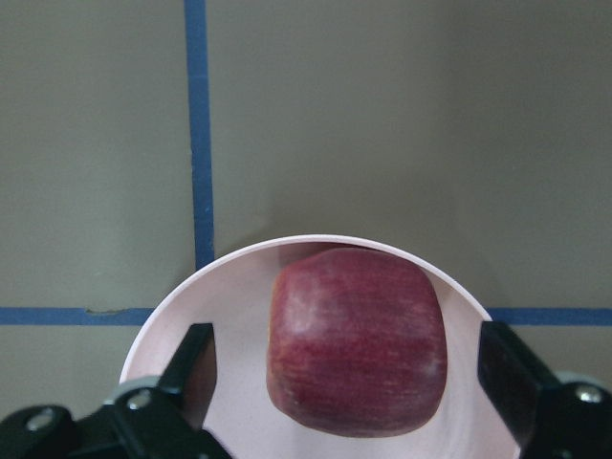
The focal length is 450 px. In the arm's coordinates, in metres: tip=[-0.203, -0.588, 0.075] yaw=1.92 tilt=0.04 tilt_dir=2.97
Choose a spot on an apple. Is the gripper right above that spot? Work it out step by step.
Apple: at (357, 339)
Spot straight below the gripper: (346, 336)
Offset right in the picture ≈ 0.004 m
Offset up in the picture ≈ 0.002 m
Picture right, in the arm's axes = (cos(yaw), sin(yaw)) = (cos(1.92), sin(1.92)) = (-0.342, 0.940)
Picture up, in the arm's axes = (-sin(yaw), cos(yaw)) = (-0.940, -0.342)
Move = offset right × picture right + offset up × picture up = 0.004 × (-0.342, 0.940) + 0.002 × (-0.940, -0.342) = (-0.003, 0.003) m
New position = tip + move = (-0.203, -0.588) + (-0.003, 0.003) = (-0.206, -0.585) m
Length of the move = √((-0.003)² + 0.003²) = 0.004 m
Lined up (within 0.02 m)? 0.004 < 0.02, so yes
